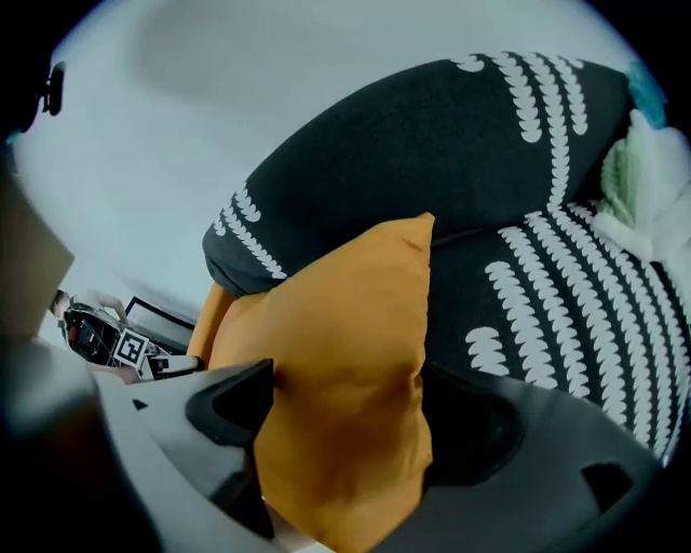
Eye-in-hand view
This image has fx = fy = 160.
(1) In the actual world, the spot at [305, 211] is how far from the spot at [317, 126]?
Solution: 14.7 cm
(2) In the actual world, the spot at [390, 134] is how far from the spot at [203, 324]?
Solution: 63.2 cm
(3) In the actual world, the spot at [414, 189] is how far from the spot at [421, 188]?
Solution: 1.2 cm
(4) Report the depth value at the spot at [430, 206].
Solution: 24.8 cm
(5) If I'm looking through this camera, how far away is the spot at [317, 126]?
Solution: 20.4 cm
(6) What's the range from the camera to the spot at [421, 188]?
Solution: 23.0 cm
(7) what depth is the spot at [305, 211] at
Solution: 28.7 cm
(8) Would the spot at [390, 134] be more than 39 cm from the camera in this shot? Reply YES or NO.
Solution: NO
